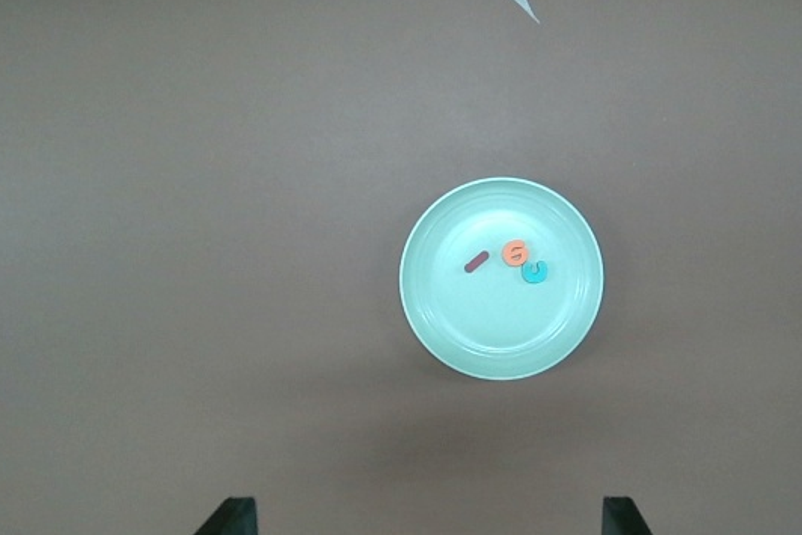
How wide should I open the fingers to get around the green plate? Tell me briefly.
Maybe 19.6 cm.
